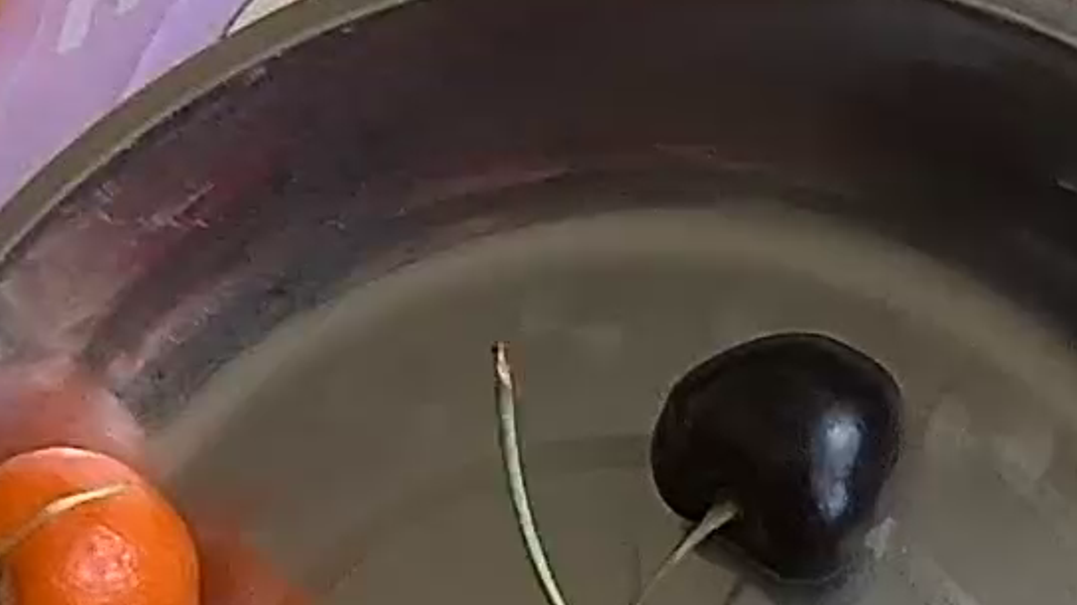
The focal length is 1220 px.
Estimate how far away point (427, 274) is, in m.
0.171
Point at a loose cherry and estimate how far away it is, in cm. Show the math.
Pixel: (776, 455)
Edge pixels: (665, 394), (882, 503)
Size in the image = √((882 - 665)² + (503 - 394)²) = 243 px
Real size ≈ 2.8 cm
Depth = focal length × real size / size in the image = 1220 × 2.8 / 243 = 14.1 cm
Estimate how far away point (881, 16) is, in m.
0.141
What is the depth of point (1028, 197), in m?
0.145
